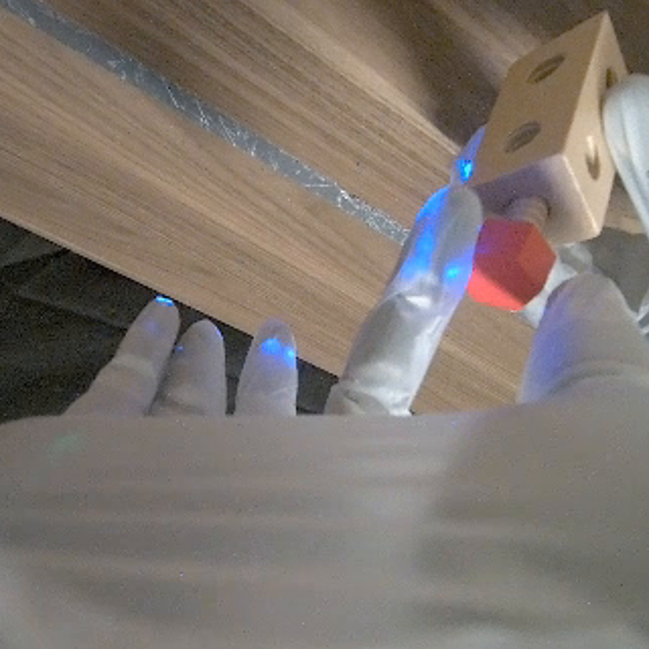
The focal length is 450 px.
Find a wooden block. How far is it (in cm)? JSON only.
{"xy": [558, 110], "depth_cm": 13.8}
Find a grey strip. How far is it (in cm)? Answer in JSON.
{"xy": [293, 167], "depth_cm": 29.7}
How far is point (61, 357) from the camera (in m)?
0.457
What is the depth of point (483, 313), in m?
0.390
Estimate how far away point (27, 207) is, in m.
0.418
